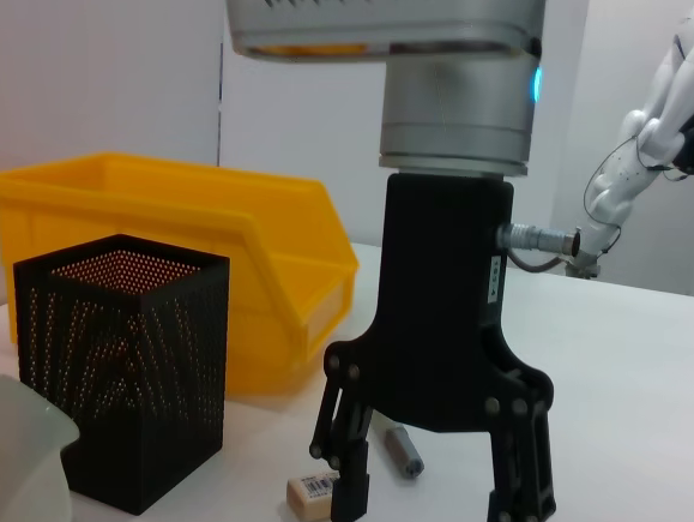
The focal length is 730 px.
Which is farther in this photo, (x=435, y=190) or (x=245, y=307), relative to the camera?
(x=245, y=307)

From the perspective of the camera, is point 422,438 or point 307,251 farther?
point 307,251

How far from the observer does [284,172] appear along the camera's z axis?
2.843ft

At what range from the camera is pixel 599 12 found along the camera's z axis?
2.211m

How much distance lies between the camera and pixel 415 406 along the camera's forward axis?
257 millimetres

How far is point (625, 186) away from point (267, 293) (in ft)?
5.224

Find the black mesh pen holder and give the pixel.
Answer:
(124, 369)

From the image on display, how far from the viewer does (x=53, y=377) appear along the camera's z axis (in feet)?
1.114

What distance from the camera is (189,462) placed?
0.373m

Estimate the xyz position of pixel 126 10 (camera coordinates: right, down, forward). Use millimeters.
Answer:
(-200, -227, 670)

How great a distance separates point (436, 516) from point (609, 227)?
1671mm

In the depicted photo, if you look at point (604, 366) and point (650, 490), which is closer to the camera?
point (650, 490)

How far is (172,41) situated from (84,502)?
1.724 ft

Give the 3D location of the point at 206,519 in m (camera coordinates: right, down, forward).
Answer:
(-0.066, 0.121, 0.343)

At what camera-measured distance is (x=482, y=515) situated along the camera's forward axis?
14.23 inches

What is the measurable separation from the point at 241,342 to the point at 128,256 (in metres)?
0.091

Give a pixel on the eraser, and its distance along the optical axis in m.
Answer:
[313, 492], 0.347 m

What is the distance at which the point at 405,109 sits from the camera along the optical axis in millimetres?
236

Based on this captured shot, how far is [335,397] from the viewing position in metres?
0.285
